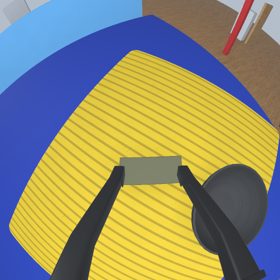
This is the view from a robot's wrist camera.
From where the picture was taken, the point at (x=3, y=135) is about 9.9 in away.
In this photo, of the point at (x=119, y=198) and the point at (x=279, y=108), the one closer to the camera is the point at (x=119, y=198).
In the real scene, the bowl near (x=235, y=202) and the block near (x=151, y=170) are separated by 6.3 in, point to point.
